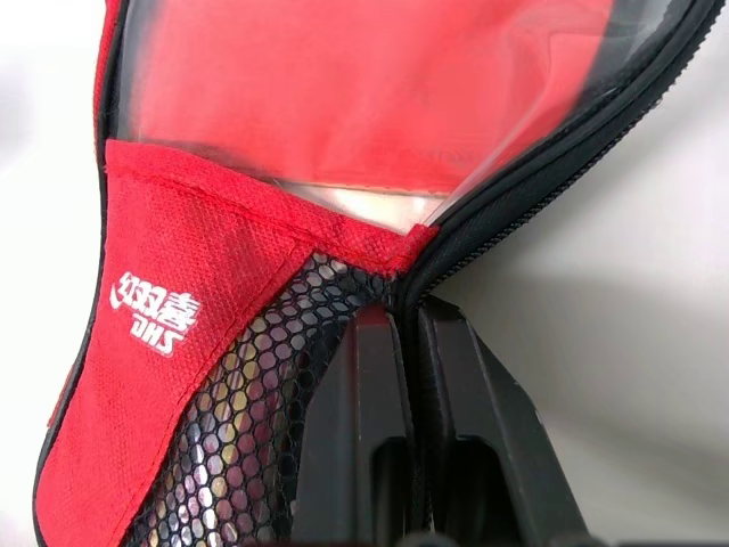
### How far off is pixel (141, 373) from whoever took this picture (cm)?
11.6 centimetres

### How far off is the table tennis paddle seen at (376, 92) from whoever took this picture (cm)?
11.2 centimetres

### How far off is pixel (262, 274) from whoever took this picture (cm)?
10.7 centimetres

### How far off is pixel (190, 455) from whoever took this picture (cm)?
10.6 centimetres

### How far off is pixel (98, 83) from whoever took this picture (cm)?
15.2 centimetres

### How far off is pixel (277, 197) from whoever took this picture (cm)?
10.7 centimetres

